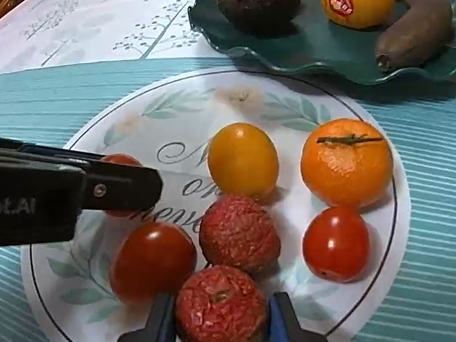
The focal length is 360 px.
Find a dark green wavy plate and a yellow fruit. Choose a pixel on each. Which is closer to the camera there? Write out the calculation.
Dark green wavy plate: pixel (443, 63), depth ≈ 18.0 cm
Yellow fruit: pixel (242, 160), depth ≈ 14.9 cm
Compare the depths: 14.9 < 18.0
Closer: yellow fruit
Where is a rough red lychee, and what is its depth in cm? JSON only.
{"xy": [220, 318], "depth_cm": 10.9}
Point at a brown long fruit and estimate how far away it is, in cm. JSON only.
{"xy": [417, 27], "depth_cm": 17.7}
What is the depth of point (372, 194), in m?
0.135
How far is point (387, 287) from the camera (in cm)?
12.9
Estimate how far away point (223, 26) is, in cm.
24.7
